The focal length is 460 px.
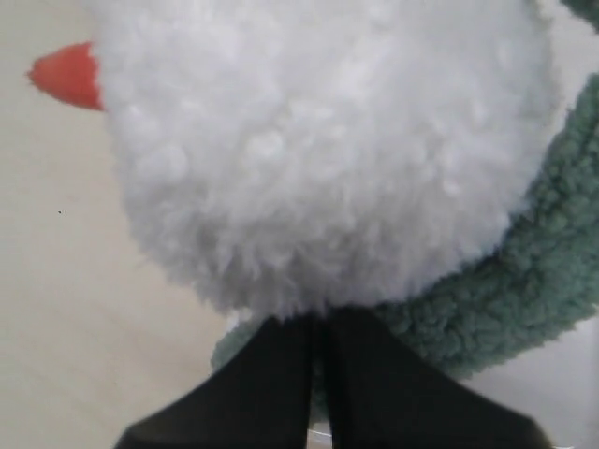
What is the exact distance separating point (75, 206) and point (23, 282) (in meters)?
0.06

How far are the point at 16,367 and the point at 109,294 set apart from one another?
0.08 m

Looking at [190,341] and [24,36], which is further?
[24,36]

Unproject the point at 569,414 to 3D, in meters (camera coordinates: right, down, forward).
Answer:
(0.119, 0.092, 0.205)

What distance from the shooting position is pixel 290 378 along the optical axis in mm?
71

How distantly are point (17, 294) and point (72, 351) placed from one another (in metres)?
0.06

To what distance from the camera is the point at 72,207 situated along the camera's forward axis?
303 mm

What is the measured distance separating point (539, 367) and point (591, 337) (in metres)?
0.03

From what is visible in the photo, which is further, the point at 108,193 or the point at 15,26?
the point at 15,26

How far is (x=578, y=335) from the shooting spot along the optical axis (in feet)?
0.68

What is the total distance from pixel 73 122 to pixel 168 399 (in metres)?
0.19

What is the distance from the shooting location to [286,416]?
0.191 ft

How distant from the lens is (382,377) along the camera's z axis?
0.07 metres

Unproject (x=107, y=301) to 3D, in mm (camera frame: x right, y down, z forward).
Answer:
(-117, 59, 284)

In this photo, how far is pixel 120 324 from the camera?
279mm

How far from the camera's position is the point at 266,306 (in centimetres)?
9.9

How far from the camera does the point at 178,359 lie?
264 millimetres

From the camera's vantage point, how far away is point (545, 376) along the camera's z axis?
0.687ft

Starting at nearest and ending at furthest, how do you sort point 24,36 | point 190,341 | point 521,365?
1. point 521,365
2. point 190,341
3. point 24,36

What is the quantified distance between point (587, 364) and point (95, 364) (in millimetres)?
261

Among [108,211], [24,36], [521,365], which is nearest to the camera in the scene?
[521,365]

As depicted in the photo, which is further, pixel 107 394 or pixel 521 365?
pixel 107 394

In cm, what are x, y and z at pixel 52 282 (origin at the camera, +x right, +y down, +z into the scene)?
(-15.8, 4.9, 29.9)
